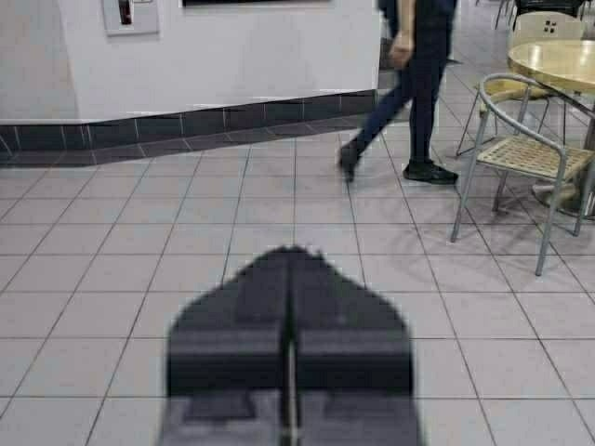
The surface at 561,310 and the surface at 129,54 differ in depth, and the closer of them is the surface at 561,310.
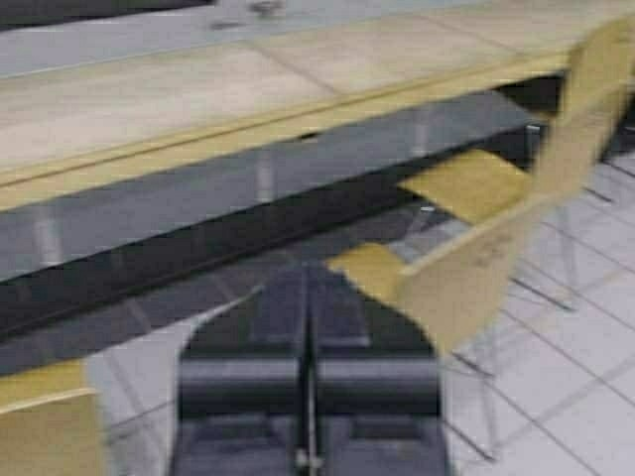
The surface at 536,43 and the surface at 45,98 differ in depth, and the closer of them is the surface at 45,98.
